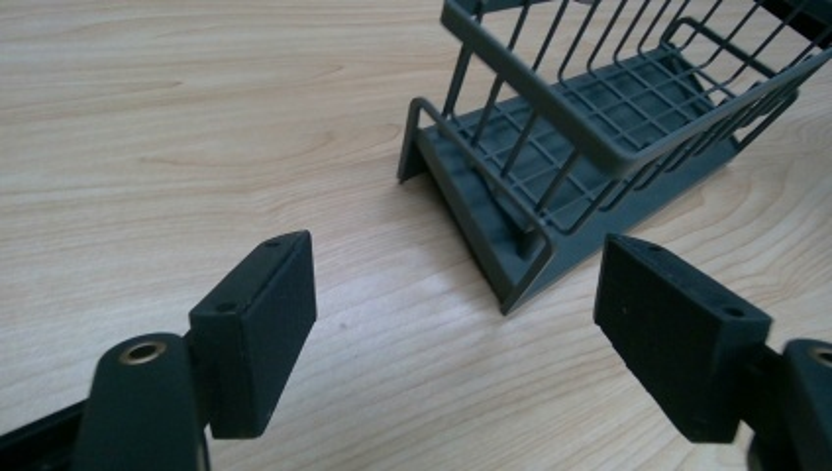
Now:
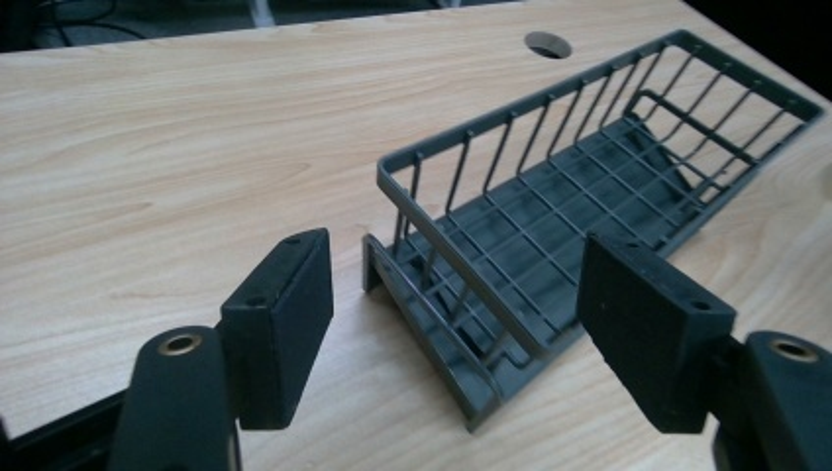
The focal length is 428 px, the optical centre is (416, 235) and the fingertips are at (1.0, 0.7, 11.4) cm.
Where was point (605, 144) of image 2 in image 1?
[644, 63]
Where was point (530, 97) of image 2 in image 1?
out of view
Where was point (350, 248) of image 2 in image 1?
[384, 142]
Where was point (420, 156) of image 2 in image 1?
[484, 3]
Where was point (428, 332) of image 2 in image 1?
[472, 207]
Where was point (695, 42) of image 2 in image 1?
out of view
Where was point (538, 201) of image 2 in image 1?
[581, 103]
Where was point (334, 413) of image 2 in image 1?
[366, 285]
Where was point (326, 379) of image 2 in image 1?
[358, 255]
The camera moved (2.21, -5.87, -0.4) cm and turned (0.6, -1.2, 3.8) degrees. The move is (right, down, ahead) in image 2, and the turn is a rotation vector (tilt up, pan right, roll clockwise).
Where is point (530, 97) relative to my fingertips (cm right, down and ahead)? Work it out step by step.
Match in image 1: out of view, so can't triangulate
Estimated depth ≈ 19.7 cm
Right of the camera = (x − centre x) × depth / focal length = (530 − 416) × 19.7 / 428 = 5.2 cm
Down from the camera = (y − centre y) × depth / focal length = (97 − 235) × 19.7 / 428 = -6.4 cm
From the fingertips = (right, down, depth) − fingertips = (5.2, -6.4, 19.7) − (1.0, 0.7, 11.4) = (4.2, -7.1, 8.3) cm
Between the fingers? no
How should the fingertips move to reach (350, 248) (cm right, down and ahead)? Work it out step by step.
Match in image 1: (384, 142)
Lens distortion: small
Corrected for the turn = (384, 142) rotated by (-0.6, 1.2, -3.8) degrees = (387, 149)
Disparity in y = 149 − 248 = -99 px
Pixels from centre = 149 − 235 = -86 px
Depth = (focal length × move down − pixels from centre × move ahead) / disparity = (428 × (-5.87) − (-86) × (-0.4)) / (-99) = (-2512.36 − 34.4) / (-99) = -2546.76 / (-99) = 25.7 cm
Right of the camera = (x − centre x) × depth / focal length = (350 − 416) × 25.7 / 428 = -4.0 cm
Down from the camera = (y − centre y) × depth / focal length = (248 − 235) × 25.7 / 428 = 0.8 cm
From the fingertips = (right, down, depth) − fingertips = (-4.0, 0.8, 25.7) − (1.0, 0.7, 11.4) = (-5.0, 0.1, 14.3) cm
Between the fingers? no
